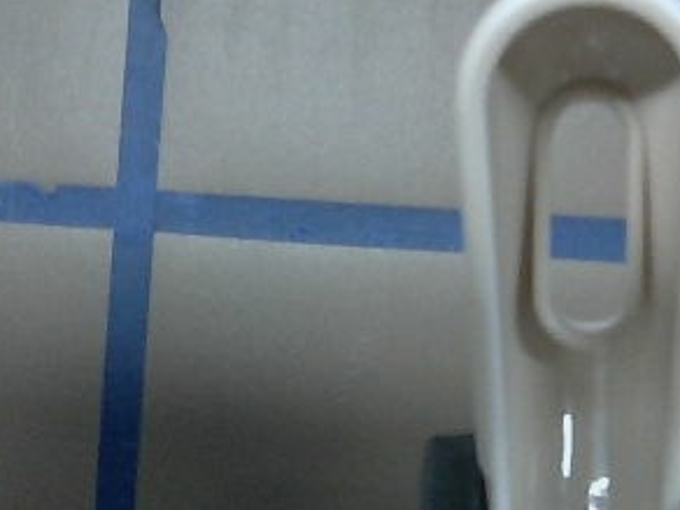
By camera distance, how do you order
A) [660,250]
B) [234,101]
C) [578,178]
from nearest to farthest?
1. [660,250]
2. [578,178]
3. [234,101]

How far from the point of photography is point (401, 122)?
246mm

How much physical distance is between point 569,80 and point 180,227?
0.131m

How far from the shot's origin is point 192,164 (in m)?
0.259

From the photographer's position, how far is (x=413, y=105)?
0.807 feet

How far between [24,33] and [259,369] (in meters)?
0.101

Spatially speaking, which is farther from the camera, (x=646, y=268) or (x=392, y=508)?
(x=392, y=508)

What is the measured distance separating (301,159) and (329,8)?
1.42 inches

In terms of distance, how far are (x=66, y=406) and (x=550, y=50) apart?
0.164m

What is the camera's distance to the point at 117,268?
26.2 centimetres

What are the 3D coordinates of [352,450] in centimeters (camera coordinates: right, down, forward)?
(0.3, 4.4, 24.2)

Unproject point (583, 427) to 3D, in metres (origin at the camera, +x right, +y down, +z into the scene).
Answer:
(0.035, 0.025, 0.155)

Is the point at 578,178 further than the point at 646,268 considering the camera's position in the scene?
Yes

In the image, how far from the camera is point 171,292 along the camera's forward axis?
258 millimetres

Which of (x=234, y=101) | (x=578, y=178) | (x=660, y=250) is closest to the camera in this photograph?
(x=660, y=250)

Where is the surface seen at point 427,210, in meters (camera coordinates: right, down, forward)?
(0.020, -0.010, 0.243)

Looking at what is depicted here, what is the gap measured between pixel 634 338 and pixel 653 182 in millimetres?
23

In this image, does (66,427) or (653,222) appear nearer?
(653,222)

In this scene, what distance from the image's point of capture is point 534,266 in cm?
15.0

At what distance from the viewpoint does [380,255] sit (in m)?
0.245

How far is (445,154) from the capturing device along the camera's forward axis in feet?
0.797

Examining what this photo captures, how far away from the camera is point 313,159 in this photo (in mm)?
251

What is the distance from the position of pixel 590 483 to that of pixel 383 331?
0.308ft
